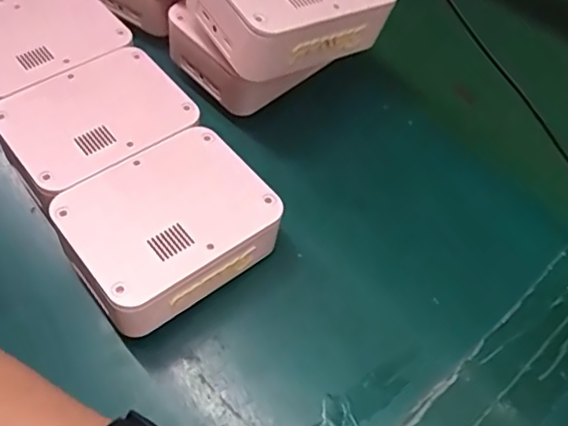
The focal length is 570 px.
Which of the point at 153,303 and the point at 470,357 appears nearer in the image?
the point at 153,303

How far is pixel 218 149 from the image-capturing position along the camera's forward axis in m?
0.394

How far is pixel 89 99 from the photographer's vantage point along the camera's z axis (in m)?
0.413

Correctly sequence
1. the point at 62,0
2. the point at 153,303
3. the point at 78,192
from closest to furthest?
the point at 153,303
the point at 78,192
the point at 62,0

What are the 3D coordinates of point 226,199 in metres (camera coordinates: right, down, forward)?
(-0.037, -0.009, 0.368)

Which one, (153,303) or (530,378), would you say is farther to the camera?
(530,378)

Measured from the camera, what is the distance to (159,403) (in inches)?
13.76

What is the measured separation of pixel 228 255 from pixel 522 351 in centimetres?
19.5

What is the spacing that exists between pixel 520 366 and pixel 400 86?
224mm

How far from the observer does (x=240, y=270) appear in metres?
0.380

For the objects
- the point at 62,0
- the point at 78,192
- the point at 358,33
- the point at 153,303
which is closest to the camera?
the point at 153,303

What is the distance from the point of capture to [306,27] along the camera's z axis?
0.376 metres

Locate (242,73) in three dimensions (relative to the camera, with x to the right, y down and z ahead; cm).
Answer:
(-2.9, -9.5, 38.9)

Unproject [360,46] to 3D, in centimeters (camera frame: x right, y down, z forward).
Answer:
(5.5, -12.2, 43.0)

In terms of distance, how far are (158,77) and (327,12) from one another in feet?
0.423

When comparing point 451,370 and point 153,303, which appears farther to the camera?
point 451,370

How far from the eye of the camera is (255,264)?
15.51 inches

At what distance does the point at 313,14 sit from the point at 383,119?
4.78 inches

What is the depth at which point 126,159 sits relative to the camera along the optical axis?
0.377 metres

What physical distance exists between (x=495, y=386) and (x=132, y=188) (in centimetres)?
25.7

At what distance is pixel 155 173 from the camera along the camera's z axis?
0.378m

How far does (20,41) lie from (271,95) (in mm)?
196

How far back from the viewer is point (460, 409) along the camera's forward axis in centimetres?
35.6
